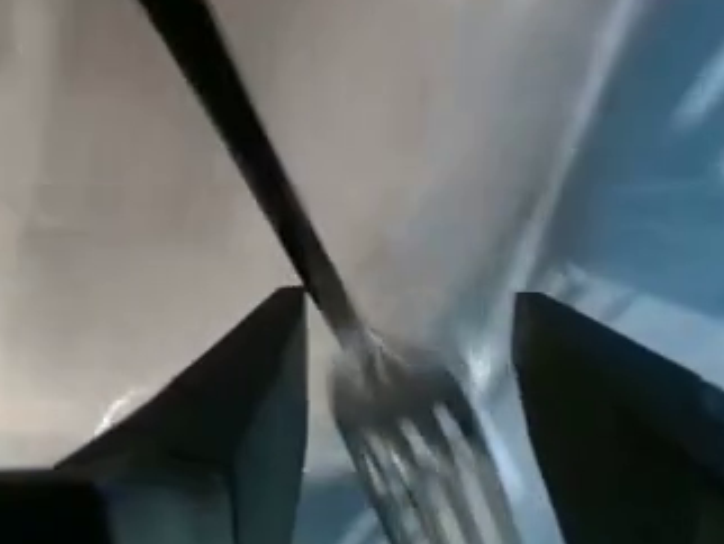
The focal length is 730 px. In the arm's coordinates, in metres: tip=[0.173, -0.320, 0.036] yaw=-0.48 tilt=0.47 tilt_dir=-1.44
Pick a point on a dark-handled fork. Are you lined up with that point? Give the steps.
Dark-handled fork: at (268, 205)
Where the gripper would land: (356, 152)
Error right in the image ~ -0.017 m
Error up in the image ~ -0.010 m
Image right, in the arm's axes = (cos(yaw), sin(yaw)) = (cos(-0.48), sin(-0.48)) = (0.887, -0.462)
Image up, in the arm's axes = (-sin(yaw), cos(yaw)) = (0.462, 0.887)
Move = error right * image right + error up * image up = -0.017 * (0.887, -0.462) + (-0.010) * (0.462, 0.887) = (-0.020, -0.001) m
New position = tip + move = (0.173, -0.320) + (-0.020, -0.001) = (0.153, -0.321) m
Length of the move = sqrt((-0.020)**2 + (-0.001)**2) = 0.02002 m
Lined up (within 0.02 m)? 0.02002 >= 0.02, so no
